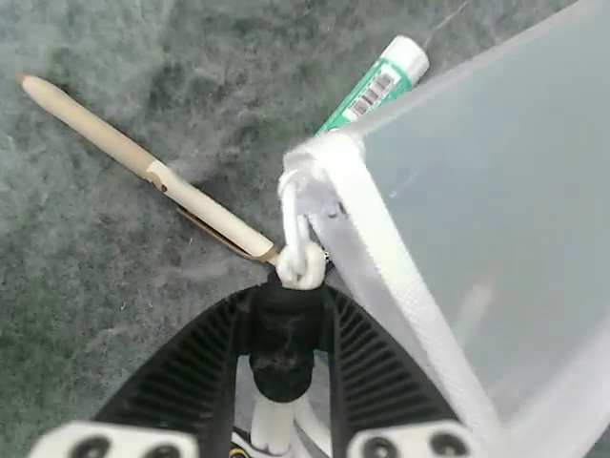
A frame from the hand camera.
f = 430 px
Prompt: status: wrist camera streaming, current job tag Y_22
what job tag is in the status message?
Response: Y_22

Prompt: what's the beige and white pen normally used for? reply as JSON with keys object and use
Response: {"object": "pen", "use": "writing or drawing"}

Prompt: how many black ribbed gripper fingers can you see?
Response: There are two black ribbed gripper fingers.

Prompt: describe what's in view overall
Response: The gripper is holding a black piece with white cord looped through it, attached to a translucent pouch with white trim. A beige and white pen and a green and white tube with a barcode lie on a mottled grey-green surface. The tube is partly covered by the pouch.

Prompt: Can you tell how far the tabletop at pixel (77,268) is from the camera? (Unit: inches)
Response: 8.0 inches

